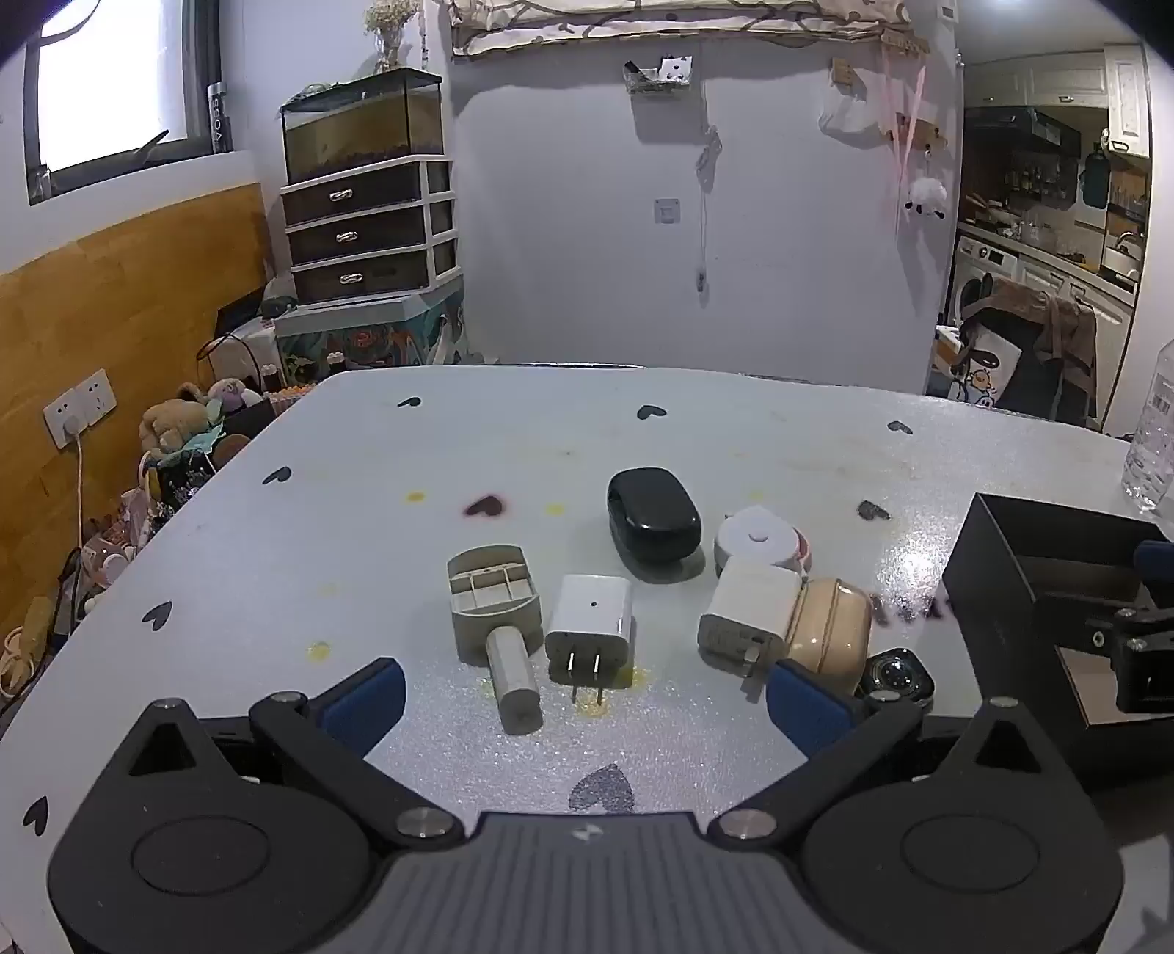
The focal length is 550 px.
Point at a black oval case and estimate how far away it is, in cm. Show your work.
Position in the image: (652, 514)
Opposite edges: (614, 534), (689, 497)
Apparent size = sqrt((689 - 614)^2 + (534 - 497)^2) = 84 px
Physical size: about 5.3 cm
Depth = focal length * physical size / apparent size = 550 * 5.3 / 84 = 34.7 cm
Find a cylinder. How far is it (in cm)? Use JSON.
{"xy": [513, 682], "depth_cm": 24.6}
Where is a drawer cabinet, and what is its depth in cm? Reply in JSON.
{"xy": [366, 227], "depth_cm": 88.8}
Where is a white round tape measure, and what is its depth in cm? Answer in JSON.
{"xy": [759, 539], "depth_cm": 31.4}
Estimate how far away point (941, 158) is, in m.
0.775
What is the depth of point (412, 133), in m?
0.795
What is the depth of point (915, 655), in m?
0.255
